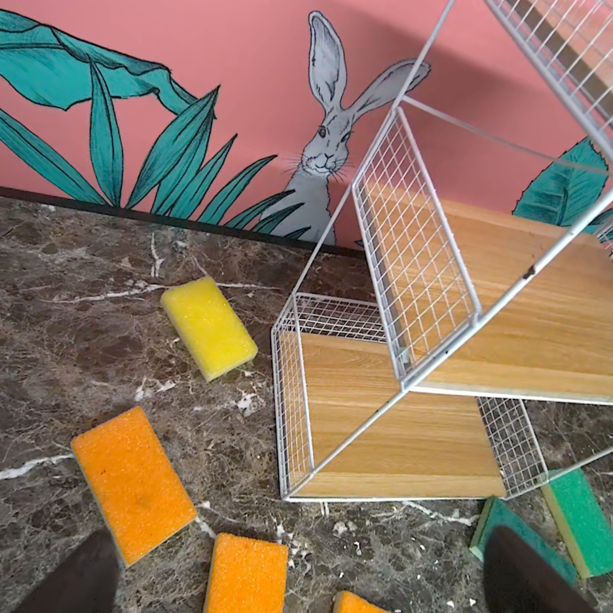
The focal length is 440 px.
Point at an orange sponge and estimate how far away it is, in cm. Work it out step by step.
Pixel: (146, 504)
Endpoints: (102, 424), (163, 541)
Size in the image = √((163 − 102)² + (541 − 424)²) = 132 px
True size ≈ 11.5 cm
Distance from the camera = focal length × true size ÷ size in the image = 440 × 11.5 ÷ 132 = 38.3 cm
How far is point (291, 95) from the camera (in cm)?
54.1
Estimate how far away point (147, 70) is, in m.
0.492
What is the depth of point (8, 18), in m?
0.435
